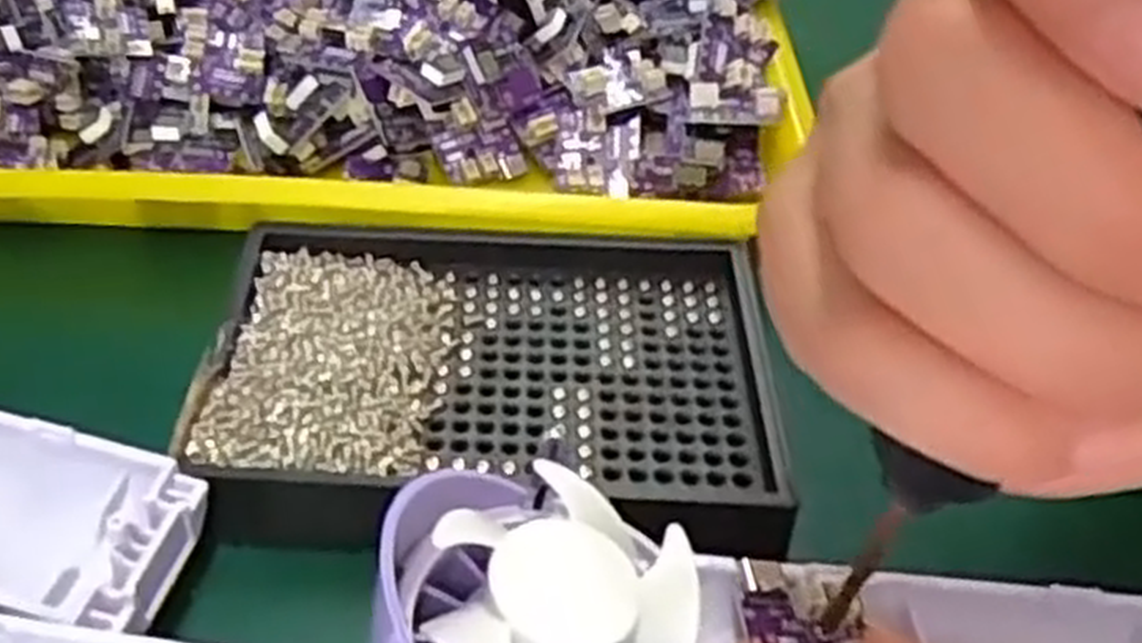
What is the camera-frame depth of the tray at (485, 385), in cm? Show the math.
Opposite edges: (177, 419), (782, 434)
True size across the view ≈ 15.2 cm
Size in pixels = √((782 - 177)² + (434 - 419)²) = 605 px
Focal length ≈ 1150 px
Depth = focal length · true size / size in pixels = 1150 · 15.2 / 605 = 28.9 cm
